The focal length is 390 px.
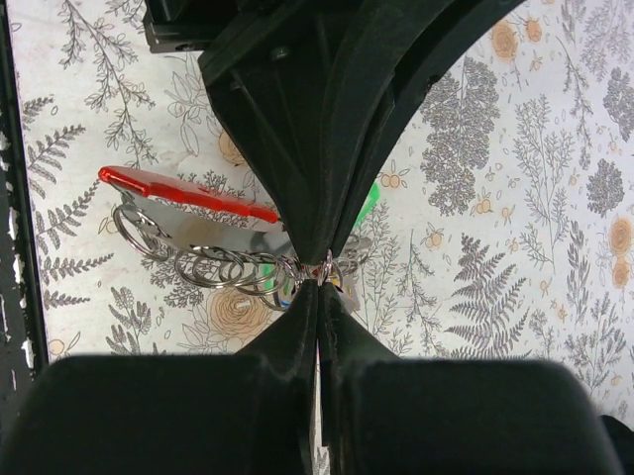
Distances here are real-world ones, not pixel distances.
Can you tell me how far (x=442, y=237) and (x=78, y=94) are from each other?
264mm

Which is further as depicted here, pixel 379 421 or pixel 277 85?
pixel 277 85

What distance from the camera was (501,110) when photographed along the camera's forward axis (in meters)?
0.33

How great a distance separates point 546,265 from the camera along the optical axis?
36.5 cm

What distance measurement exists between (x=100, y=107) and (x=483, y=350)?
341 millimetres

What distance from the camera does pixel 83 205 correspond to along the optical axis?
21.2 centimetres

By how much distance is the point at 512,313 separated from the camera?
0.35m

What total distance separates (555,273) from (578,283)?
0.04m

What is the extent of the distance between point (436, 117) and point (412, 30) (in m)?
0.24

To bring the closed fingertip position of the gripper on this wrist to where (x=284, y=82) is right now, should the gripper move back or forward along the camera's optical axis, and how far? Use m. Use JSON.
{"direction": "back", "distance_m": 0.026}

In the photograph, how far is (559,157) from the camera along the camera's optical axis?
1.191ft

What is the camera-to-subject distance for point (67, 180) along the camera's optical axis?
0.21m

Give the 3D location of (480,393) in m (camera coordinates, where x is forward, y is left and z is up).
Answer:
(0.032, -0.013, -0.013)

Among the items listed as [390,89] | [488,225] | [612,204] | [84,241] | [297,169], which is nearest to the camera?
[390,89]

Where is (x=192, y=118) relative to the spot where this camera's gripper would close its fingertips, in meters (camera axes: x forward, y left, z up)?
(0.082, 0.076, 0.093)

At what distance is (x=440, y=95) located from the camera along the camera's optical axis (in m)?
0.30

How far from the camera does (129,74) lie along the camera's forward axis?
0.22 m

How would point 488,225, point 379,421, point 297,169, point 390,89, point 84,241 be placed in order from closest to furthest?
point 379,421
point 390,89
point 297,169
point 84,241
point 488,225

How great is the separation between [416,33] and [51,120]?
204 millimetres

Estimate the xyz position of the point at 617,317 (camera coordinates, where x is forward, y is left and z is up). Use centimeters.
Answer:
(41.7, -32.4, -8.2)

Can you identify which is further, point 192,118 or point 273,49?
point 192,118

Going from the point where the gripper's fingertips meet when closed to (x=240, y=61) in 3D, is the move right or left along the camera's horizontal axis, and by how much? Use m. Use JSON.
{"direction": "left", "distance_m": 0.023}

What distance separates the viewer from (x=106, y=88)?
0.21 m

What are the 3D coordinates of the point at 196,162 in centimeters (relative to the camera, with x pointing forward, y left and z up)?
(23.4, 7.5, 4.8)

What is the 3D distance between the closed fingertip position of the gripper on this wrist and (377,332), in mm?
160

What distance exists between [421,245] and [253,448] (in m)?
0.29
